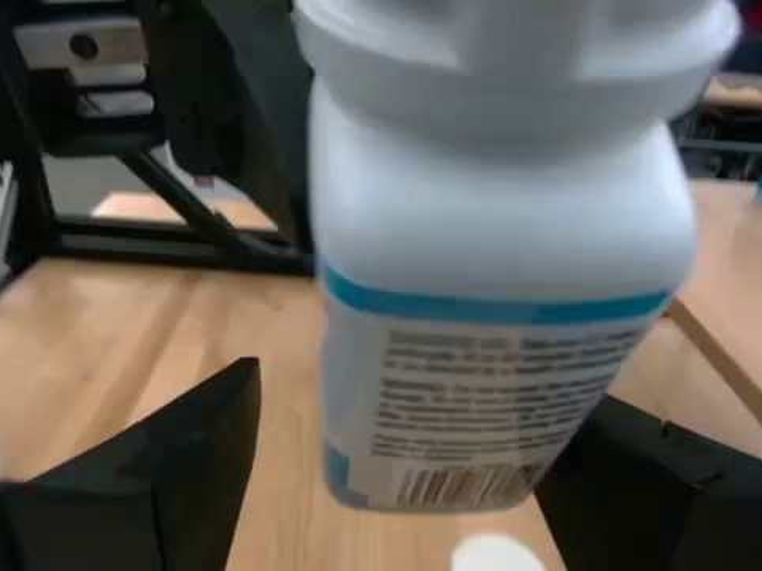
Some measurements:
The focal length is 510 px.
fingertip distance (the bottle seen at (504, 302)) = 6.2 centimeters
